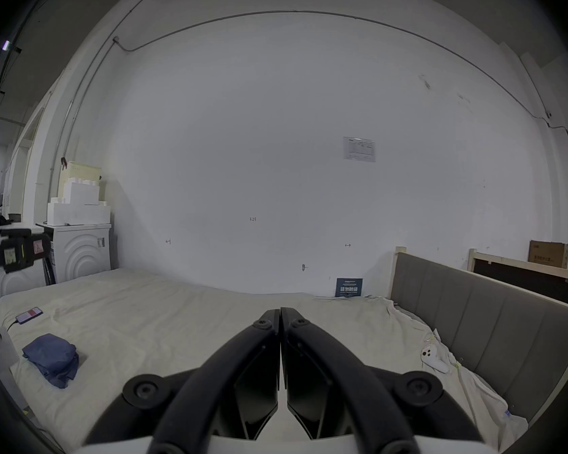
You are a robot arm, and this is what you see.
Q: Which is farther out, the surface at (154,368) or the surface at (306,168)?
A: The surface at (306,168) is the farther one.
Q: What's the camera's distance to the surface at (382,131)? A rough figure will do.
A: Somewhere near 113 cm.
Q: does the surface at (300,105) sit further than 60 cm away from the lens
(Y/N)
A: Y
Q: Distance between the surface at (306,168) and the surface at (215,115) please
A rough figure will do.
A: Looks like 78 cm.
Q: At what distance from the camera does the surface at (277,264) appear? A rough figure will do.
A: It's about 119 cm away.
